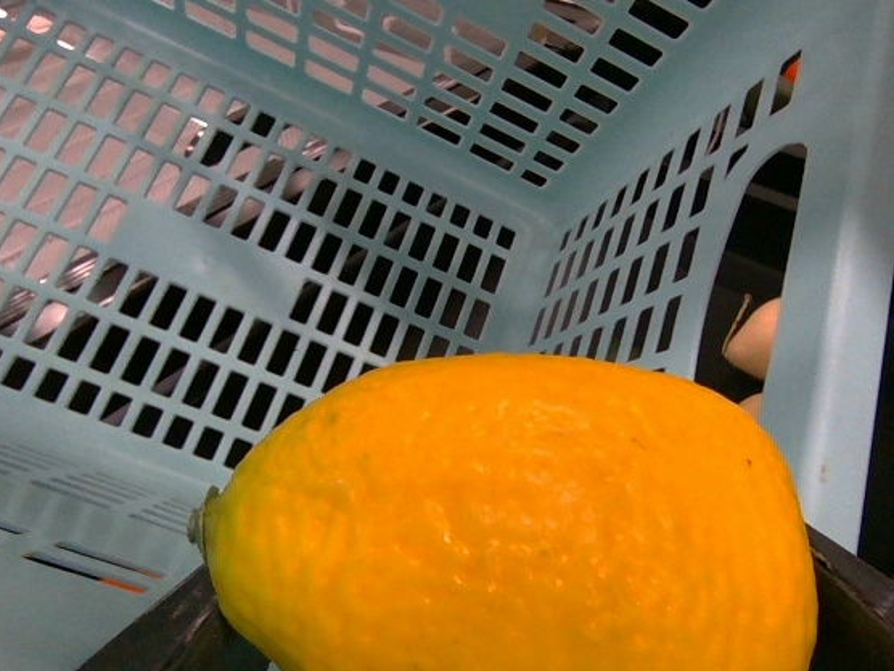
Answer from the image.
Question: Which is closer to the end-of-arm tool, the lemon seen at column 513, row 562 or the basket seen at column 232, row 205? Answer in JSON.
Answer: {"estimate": "lemon"}

